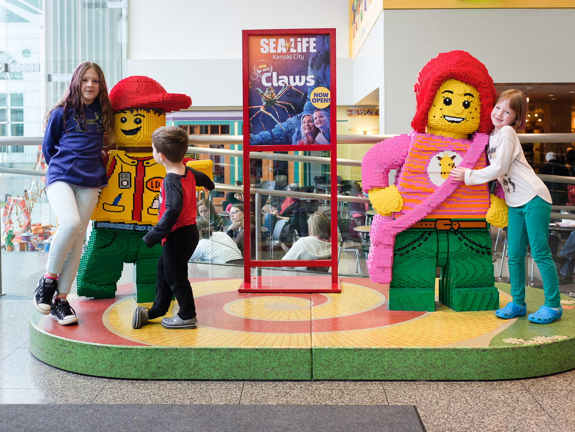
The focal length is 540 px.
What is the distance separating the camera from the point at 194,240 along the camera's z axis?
2517 millimetres

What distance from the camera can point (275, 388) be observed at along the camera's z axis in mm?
2181

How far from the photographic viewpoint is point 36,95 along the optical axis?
8.41 meters

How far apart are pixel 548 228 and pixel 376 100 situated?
7196 millimetres

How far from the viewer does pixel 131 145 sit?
295cm

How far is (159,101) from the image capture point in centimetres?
292

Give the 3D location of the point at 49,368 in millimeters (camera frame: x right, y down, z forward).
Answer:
(-1077, 689, 2416)

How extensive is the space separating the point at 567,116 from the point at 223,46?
249 inches

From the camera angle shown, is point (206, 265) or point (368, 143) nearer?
point (368, 143)

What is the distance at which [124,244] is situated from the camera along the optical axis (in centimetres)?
296

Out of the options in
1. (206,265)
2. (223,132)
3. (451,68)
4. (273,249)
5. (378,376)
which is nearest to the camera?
(378,376)

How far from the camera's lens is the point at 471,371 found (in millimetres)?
2234

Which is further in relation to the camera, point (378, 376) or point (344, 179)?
point (344, 179)

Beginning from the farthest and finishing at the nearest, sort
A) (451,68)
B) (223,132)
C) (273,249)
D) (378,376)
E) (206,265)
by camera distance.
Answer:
(223,132)
(206,265)
(273,249)
(451,68)
(378,376)

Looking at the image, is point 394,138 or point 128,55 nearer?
point 394,138

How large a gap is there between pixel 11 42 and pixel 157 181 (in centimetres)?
688

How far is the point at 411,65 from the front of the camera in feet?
22.3

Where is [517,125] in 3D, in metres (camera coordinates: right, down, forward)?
(1.13, -0.44, 2.65)

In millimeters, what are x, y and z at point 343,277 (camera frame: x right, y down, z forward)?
(412, 449, 3952)

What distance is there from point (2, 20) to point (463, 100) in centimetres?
798

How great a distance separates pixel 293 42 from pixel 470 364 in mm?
2014

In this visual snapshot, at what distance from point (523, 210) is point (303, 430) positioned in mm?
1534

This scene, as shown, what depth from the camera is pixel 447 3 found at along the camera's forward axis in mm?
6655
